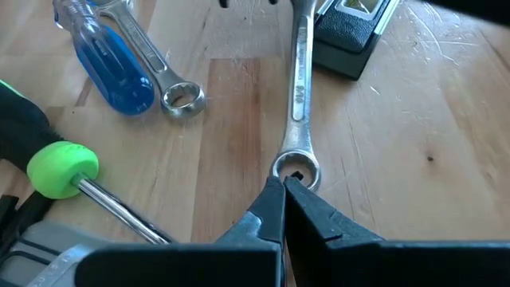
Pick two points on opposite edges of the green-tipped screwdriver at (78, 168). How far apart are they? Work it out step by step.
Physical size: about 2.3 cm
Edges: (55, 198), (92, 152)
Size in pixels = sqrt((92 - 55)^2 + (198 - 152)^2) = 59 px
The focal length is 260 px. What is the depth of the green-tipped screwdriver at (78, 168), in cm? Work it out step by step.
Depth = focal length * physical size / size in pixels = 260 * 2.3 / 59 = 10.1 cm
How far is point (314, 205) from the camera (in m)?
0.077
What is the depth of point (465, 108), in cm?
13.4
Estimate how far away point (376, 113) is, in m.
0.133
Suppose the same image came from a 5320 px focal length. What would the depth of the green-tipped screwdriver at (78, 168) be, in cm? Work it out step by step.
Depth = focal length * physical size / size in pixels = 5320 * 2.3 / 59 = 207.4 cm
